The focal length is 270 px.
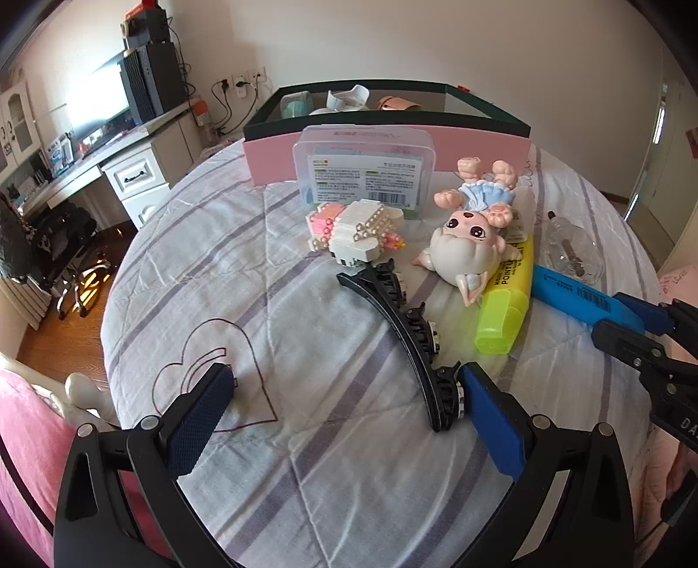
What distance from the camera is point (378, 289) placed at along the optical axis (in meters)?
0.129

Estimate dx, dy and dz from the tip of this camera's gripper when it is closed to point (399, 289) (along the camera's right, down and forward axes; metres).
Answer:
(0.029, -0.034, 0.001)

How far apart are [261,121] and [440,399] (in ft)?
0.942

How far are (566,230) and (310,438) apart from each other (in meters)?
0.218

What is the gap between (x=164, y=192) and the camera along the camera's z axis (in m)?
0.879

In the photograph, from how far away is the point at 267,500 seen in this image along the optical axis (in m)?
0.078

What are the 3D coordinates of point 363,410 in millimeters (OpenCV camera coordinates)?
(8, 50, 101)

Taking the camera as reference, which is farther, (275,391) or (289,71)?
(289,71)

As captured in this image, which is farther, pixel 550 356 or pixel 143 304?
pixel 143 304

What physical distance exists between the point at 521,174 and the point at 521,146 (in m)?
0.035

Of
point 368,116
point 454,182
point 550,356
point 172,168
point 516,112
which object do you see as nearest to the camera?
point 550,356

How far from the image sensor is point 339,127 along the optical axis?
0.508ft

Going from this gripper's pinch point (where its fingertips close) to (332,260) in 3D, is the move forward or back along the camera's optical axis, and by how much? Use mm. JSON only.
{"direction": "forward", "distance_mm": 27}

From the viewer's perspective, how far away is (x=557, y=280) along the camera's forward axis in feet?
0.401

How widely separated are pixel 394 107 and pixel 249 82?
1.234 m

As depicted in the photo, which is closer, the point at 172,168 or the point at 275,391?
the point at 275,391

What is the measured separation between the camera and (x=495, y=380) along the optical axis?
0.103 meters

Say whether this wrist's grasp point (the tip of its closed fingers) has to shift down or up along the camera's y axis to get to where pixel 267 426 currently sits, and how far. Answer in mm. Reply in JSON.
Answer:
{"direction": "down", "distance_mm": 23}

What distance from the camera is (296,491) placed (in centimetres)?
8.1

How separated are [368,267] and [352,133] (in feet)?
0.287

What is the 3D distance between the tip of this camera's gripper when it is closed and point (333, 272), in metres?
0.048

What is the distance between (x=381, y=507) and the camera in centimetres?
7.5

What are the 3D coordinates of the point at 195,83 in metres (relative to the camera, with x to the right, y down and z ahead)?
(-0.768, -1.061, 0.931)

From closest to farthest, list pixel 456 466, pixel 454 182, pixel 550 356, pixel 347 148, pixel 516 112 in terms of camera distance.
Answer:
pixel 456 466 < pixel 550 356 < pixel 347 148 < pixel 454 182 < pixel 516 112

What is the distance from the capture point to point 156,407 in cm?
10.2

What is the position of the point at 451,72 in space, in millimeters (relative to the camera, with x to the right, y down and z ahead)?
(586, -1157, 1009)

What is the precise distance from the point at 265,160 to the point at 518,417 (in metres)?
0.249
